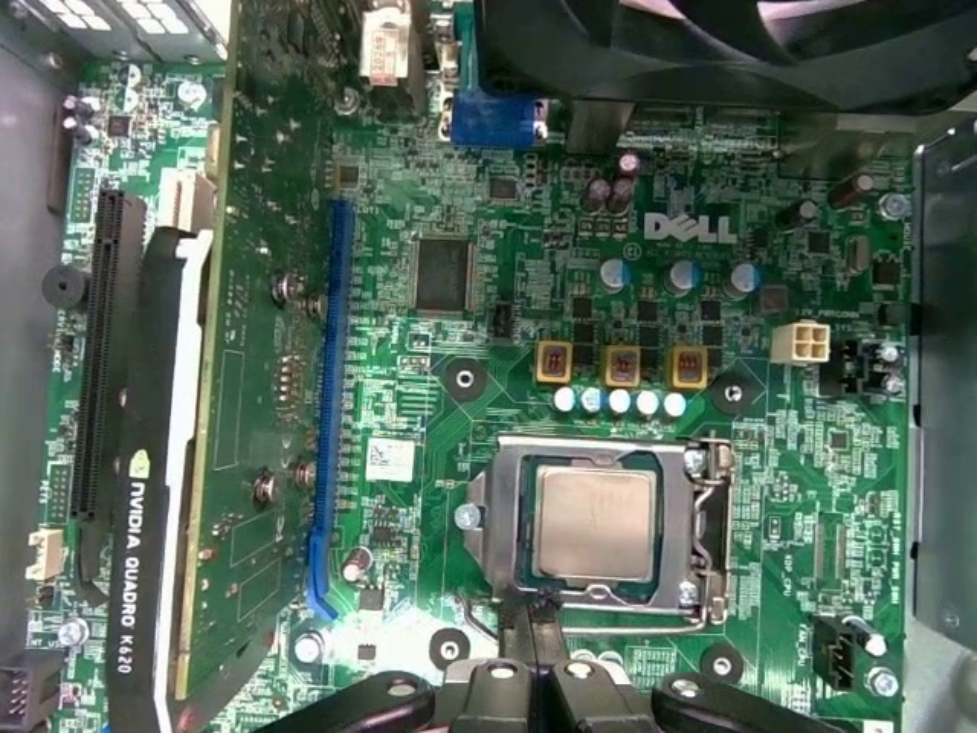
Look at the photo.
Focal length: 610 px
- the cpu width across (cm): 3
- true distance the cpu at (596,524) to the graphics card at (154,506) (cm): 11
- larger camera distance the cpu or the graphics card: cpu
- distance camera to the green motherboard (cm): 17
